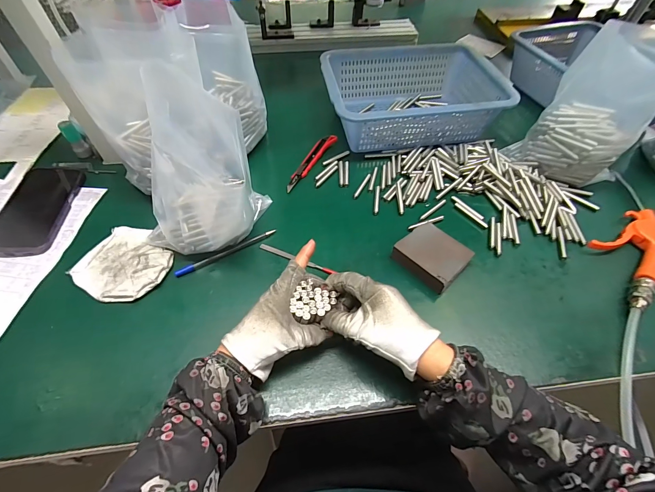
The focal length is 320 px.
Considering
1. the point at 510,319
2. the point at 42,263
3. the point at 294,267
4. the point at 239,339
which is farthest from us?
the point at 42,263

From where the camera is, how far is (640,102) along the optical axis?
0.466 meters

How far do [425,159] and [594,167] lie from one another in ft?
0.832

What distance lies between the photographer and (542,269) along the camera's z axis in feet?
1.426

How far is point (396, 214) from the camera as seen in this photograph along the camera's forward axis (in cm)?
49.2

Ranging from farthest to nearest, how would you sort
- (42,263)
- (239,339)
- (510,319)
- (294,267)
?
(42,263)
(510,319)
(294,267)
(239,339)

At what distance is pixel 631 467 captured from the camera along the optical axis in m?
0.241

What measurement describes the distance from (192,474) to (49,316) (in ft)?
0.929

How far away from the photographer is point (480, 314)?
0.387 m

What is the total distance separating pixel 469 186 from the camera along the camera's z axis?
52.7cm

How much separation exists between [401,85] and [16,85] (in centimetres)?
89.6

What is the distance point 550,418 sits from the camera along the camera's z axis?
0.263m

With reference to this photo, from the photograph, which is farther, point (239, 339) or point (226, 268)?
point (226, 268)

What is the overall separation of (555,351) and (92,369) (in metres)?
0.523

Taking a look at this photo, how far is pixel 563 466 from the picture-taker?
0.812 feet

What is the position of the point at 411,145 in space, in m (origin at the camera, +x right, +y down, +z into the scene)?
(0.150, -0.179, 0.577)

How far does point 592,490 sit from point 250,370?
28.3cm

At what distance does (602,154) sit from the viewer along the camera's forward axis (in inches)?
18.64

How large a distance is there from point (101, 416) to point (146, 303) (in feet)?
0.409

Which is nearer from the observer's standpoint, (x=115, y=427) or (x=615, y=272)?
(x=115, y=427)

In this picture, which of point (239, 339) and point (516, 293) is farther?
point (516, 293)

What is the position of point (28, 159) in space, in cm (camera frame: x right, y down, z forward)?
(-53.6, -15.4, 57.5)

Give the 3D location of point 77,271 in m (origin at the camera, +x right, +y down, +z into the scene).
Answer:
(-0.329, 0.033, 0.423)
